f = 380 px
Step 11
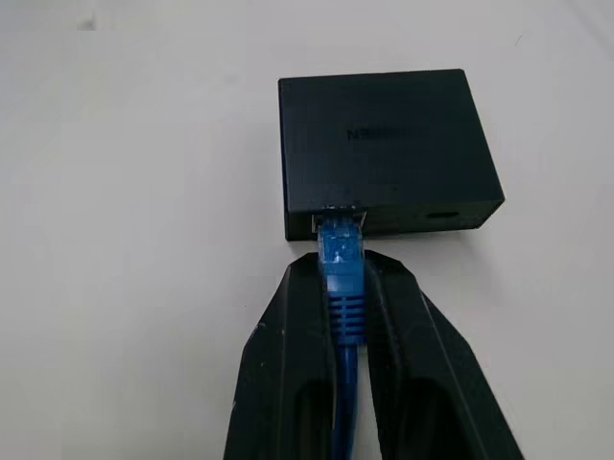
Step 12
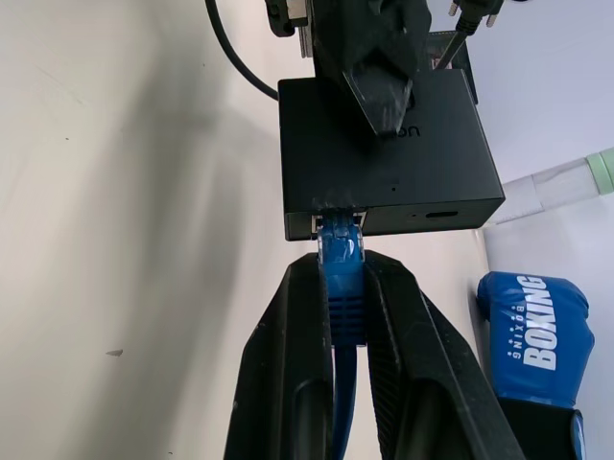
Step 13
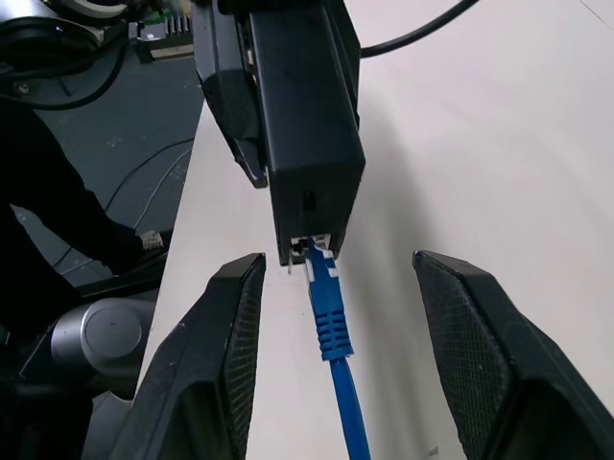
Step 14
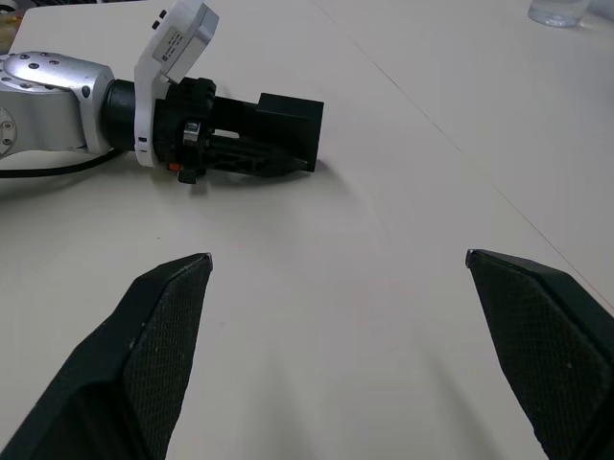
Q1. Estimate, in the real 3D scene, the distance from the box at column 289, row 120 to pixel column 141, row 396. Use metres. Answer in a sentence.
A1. My estimate is 0.233 meters.

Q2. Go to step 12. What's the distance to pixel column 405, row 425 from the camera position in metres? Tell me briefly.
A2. 0.062 meters, roughly.

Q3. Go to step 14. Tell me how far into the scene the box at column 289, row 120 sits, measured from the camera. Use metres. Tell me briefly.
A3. 0.270 meters from the camera.

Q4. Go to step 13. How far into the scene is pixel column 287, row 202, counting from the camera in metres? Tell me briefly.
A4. 0.085 meters, roughly.

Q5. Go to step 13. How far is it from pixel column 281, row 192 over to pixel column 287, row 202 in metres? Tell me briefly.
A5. Close to 0.004 meters.

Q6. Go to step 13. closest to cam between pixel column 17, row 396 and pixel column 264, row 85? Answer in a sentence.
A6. Pixel column 264, row 85 is closer.

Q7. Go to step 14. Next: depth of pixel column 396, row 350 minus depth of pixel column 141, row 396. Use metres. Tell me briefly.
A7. 0.132 meters more distance.

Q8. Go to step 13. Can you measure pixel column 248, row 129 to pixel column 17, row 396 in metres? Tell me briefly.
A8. Estimated: 0.371 meters.

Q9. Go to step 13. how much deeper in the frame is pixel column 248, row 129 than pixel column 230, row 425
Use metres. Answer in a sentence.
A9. My estimate is 0.032 meters.

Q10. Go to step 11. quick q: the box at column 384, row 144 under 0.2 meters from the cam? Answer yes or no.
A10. yes

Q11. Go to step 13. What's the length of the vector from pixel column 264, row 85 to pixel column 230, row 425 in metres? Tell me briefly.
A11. Roughly 0.069 meters.

